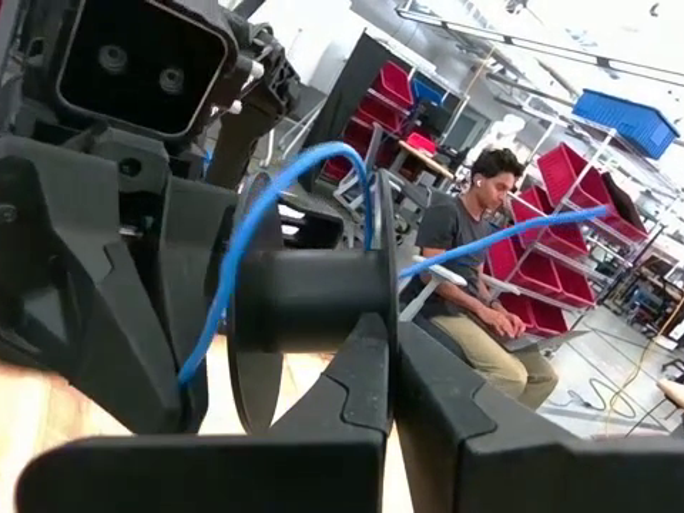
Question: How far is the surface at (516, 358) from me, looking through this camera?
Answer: 192.8 cm

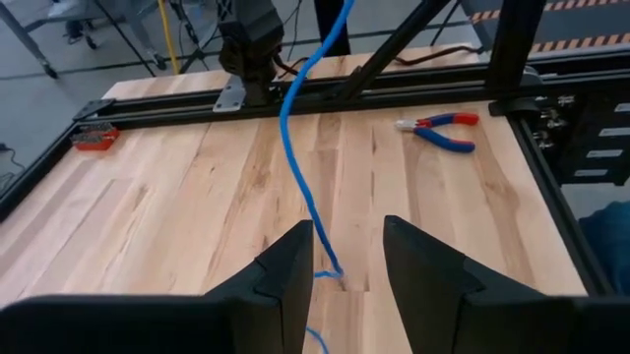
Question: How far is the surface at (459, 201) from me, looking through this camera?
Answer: 35.1 cm

